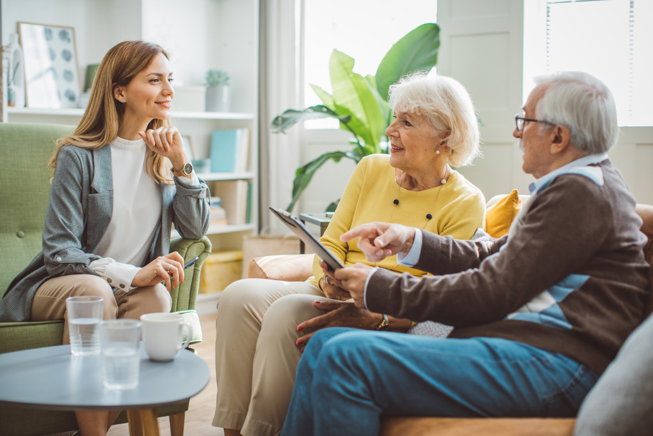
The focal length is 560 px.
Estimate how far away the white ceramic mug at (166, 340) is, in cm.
117.1
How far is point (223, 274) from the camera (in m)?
3.623
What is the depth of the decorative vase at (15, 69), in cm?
273.4
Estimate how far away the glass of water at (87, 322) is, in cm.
121.7
